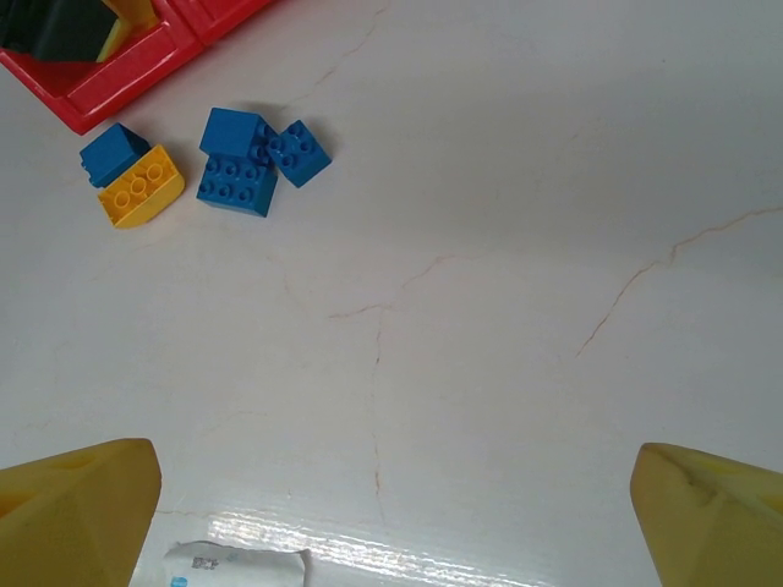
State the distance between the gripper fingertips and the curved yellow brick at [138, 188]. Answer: 13.2 inches
